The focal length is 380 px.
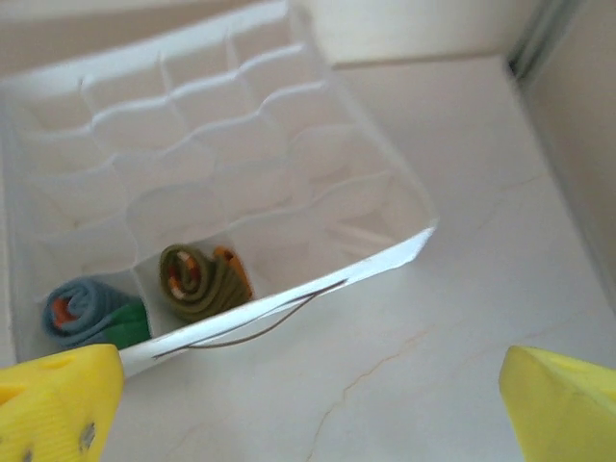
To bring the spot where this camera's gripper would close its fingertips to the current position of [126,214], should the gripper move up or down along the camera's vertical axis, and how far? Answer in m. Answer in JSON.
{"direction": "up", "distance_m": 0.049}

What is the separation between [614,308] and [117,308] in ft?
1.502

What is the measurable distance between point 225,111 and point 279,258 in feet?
0.525

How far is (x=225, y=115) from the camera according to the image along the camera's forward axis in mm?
378

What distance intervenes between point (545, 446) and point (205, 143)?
348 millimetres

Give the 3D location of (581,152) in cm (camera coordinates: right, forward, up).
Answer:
(33.1, 44.9, 9.4)

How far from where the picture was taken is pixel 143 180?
1.154 feet

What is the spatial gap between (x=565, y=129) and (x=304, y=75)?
34.0 centimetres

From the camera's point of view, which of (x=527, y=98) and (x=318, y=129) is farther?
(x=527, y=98)

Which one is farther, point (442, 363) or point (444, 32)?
point (444, 32)

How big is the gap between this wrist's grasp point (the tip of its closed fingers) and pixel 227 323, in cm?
21.0

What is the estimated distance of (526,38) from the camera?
51.0cm

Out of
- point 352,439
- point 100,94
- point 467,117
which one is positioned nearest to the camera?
point 352,439

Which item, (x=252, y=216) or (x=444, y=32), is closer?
(x=252, y=216)

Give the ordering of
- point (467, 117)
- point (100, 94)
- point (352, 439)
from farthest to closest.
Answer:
point (467, 117), point (100, 94), point (352, 439)

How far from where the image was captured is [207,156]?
359mm

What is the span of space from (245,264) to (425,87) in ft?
1.151

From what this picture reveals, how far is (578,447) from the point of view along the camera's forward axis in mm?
69

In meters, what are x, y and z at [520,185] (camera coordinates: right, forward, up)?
(0.246, 0.432, 0.053)

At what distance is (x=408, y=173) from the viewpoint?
12.32 inches

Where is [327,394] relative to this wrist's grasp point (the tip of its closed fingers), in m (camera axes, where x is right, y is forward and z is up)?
(0.018, 0.246, -0.113)

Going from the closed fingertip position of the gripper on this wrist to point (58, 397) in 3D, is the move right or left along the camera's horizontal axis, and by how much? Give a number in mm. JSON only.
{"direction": "left", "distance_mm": 49}

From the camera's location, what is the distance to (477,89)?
49.9 cm

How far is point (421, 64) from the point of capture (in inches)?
20.57

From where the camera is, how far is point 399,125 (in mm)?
475

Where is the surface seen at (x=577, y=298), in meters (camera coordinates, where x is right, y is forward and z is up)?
(0.270, 0.371, -0.067)

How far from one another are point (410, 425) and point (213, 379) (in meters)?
0.181
